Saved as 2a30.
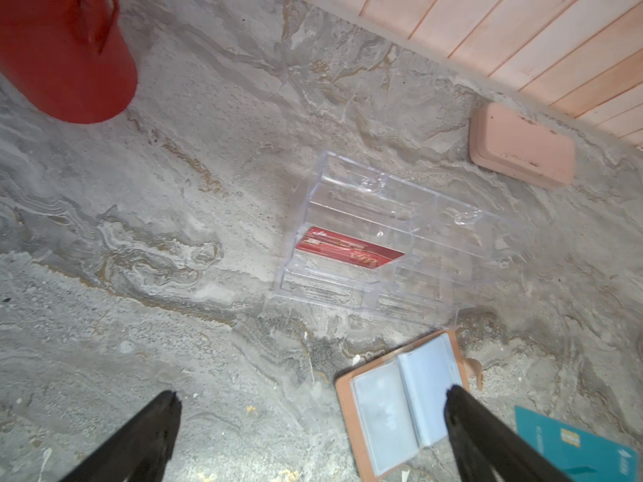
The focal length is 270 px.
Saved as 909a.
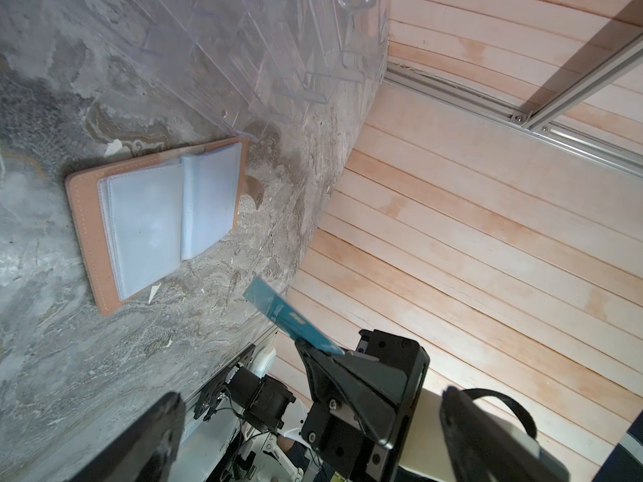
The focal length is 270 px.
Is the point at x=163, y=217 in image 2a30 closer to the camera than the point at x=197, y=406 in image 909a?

yep

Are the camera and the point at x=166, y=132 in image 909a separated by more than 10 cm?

yep

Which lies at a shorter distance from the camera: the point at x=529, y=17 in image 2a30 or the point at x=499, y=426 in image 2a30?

the point at x=499, y=426 in image 2a30

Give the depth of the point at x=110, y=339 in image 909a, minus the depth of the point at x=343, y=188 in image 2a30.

-9.0 cm

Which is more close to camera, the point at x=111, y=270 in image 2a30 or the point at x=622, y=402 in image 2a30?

the point at x=111, y=270 in image 2a30

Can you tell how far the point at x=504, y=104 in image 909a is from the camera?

68.5 cm

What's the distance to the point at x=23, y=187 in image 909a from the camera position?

12.3 cm

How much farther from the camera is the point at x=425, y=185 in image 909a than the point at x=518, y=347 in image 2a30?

40.1 cm

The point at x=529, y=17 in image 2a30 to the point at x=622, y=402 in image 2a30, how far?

52.6 cm

